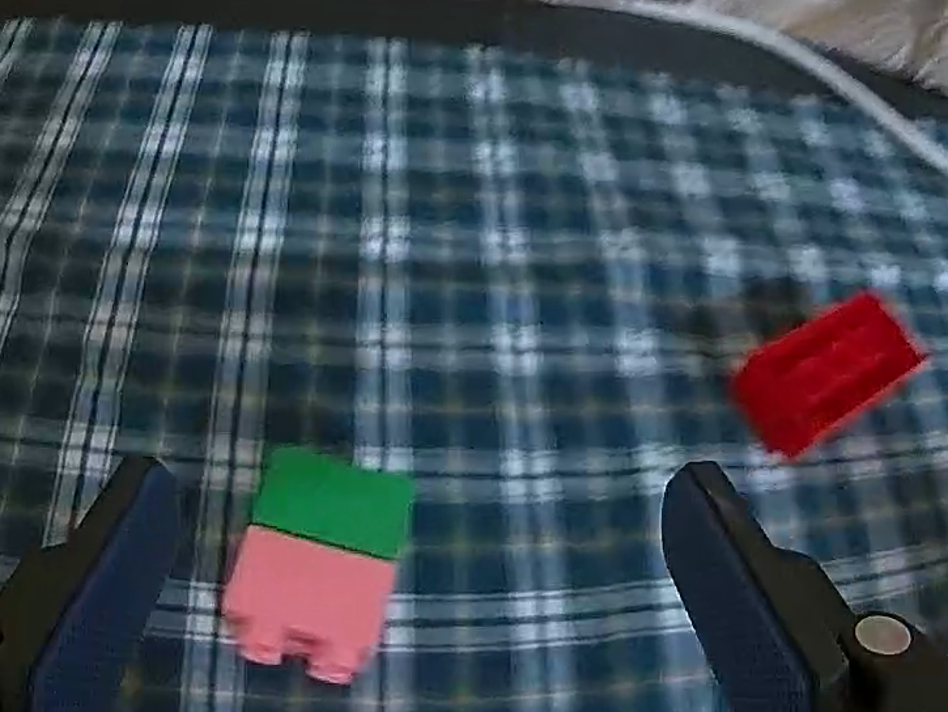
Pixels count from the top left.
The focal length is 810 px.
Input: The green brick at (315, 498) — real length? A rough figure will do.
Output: 0.03 metres
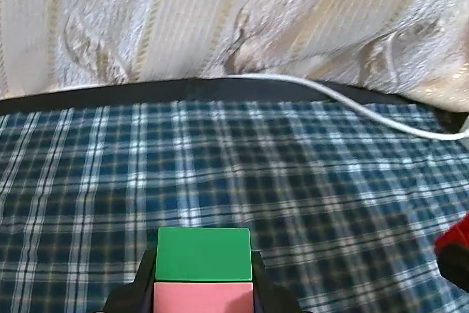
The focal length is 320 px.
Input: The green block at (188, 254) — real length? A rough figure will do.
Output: 0.03 metres
